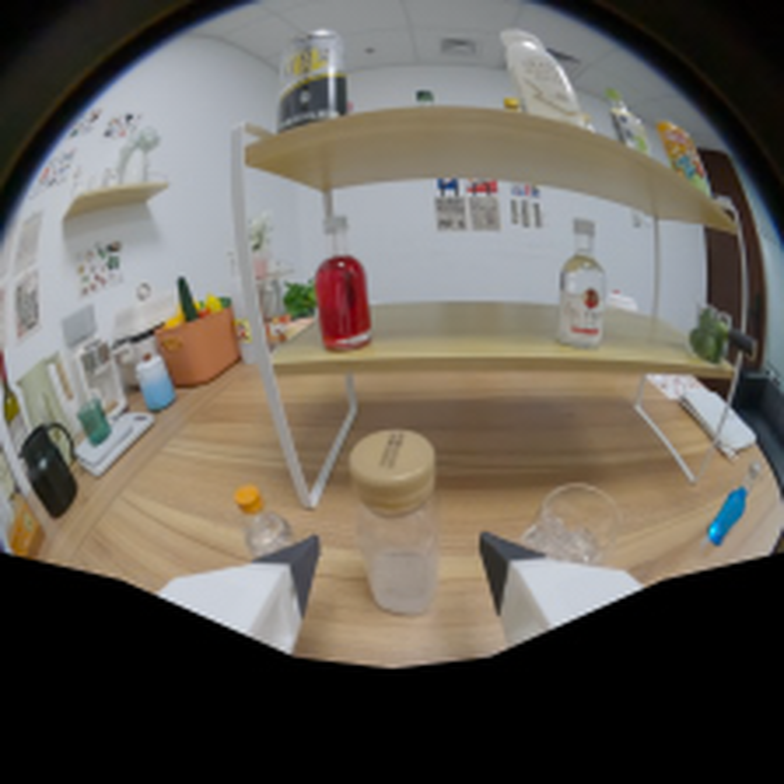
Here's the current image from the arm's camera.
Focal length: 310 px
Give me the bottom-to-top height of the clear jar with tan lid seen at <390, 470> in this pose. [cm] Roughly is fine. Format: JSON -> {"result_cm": 14}
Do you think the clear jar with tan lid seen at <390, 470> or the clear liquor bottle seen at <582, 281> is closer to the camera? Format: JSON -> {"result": "clear jar with tan lid"}
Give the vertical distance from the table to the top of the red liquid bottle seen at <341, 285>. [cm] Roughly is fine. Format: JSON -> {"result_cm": 25}
